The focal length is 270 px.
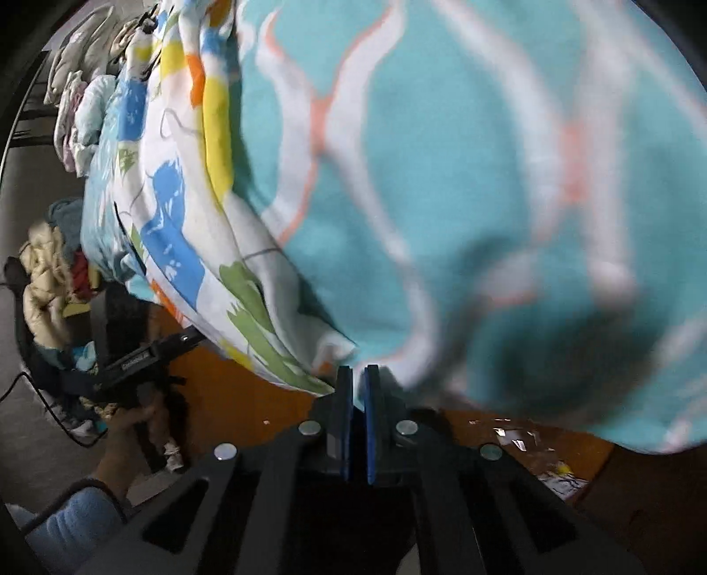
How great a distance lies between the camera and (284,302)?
128 mm

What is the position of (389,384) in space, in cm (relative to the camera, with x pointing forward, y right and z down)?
(12.8, 1.5, 4.0)

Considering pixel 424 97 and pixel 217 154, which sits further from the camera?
pixel 217 154

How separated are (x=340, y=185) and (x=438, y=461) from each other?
0.101 m

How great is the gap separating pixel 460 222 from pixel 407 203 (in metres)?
0.020

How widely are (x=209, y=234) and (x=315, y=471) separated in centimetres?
12.4

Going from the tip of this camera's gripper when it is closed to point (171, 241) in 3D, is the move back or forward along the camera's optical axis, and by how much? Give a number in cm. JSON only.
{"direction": "forward", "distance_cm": 3.1}

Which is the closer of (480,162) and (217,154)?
(480,162)

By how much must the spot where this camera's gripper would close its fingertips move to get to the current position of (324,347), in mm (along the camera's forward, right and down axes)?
(12, -19, -13)

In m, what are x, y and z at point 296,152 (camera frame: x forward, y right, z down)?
(0.099, -0.027, -0.064)

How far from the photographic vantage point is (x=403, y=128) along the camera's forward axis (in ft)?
0.250

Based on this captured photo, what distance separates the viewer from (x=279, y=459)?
6.6 cm

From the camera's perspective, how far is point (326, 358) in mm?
142

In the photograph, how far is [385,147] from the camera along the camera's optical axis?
8.3 centimetres

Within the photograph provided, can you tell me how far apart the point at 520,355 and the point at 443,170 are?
3.02 inches

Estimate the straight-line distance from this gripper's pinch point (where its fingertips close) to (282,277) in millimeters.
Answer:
62

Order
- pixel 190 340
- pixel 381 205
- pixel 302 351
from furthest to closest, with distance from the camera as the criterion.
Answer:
pixel 190 340, pixel 302 351, pixel 381 205

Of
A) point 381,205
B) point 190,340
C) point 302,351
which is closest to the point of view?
point 381,205

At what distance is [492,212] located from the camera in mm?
77

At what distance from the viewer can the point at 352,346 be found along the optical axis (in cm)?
13.8

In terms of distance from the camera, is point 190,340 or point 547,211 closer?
point 547,211

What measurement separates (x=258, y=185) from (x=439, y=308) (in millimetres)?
101

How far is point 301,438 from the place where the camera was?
0.252 ft

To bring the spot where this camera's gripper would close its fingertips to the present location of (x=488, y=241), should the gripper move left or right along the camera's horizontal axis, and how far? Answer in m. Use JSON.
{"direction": "right", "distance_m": 0.042}

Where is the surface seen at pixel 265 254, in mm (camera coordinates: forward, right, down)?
(121, -44, -23)

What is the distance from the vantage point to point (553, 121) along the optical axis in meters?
0.054

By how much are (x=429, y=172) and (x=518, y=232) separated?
3.6 centimetres
